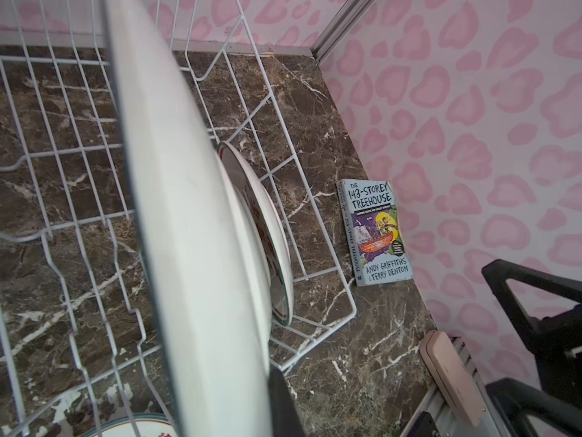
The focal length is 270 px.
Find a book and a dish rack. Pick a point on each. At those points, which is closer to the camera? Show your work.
Book: at (367, 200), depth ≈ 55.8 cm
Dish rack: at (112, 217), depth ≈ 33.2 cm
Comparison: 33.2 < 55.8
Answer: dish rack
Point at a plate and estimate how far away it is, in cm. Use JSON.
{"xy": [150, 427], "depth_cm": 28.0}
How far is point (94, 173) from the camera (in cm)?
33.7
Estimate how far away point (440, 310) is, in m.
0.662
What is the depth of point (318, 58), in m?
0.686
